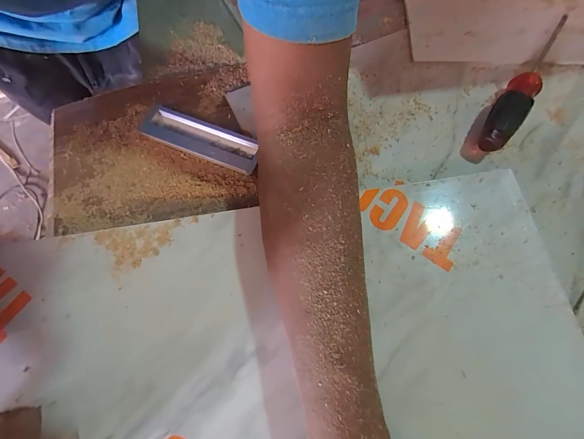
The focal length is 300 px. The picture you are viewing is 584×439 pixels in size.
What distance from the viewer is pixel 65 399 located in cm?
23.0

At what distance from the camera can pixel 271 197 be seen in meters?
0.23

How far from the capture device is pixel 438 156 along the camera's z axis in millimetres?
338

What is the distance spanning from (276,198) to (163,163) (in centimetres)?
15.9

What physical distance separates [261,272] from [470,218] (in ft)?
0.65

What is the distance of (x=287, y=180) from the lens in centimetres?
22.2

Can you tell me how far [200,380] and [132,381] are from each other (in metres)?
0.06

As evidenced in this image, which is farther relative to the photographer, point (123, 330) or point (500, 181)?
point (500, 181)

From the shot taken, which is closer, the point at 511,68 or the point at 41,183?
the point at 511,68

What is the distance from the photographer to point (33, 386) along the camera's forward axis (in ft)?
0.77

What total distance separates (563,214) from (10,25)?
739 millimetres

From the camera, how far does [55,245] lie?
0.27m

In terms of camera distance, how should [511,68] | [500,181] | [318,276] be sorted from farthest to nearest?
[511,68] → [500,181] → [318,276]

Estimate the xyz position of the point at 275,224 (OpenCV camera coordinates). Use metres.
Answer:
(-0.013, 0.003, 0.221)

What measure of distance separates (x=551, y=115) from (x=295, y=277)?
0.38 meters

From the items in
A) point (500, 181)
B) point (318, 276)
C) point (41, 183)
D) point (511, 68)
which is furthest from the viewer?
point (41, 183)

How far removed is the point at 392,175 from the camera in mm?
322

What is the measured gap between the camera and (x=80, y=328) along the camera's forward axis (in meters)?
0.25

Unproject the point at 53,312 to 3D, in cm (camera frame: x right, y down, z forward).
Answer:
(-20.4, 7.9, 25.0)

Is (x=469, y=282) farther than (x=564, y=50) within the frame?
No

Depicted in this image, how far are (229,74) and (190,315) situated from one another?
0.896ft

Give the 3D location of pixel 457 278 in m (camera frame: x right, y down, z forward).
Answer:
(0.145, 0.052, 0.271)

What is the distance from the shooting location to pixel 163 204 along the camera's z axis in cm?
30.1
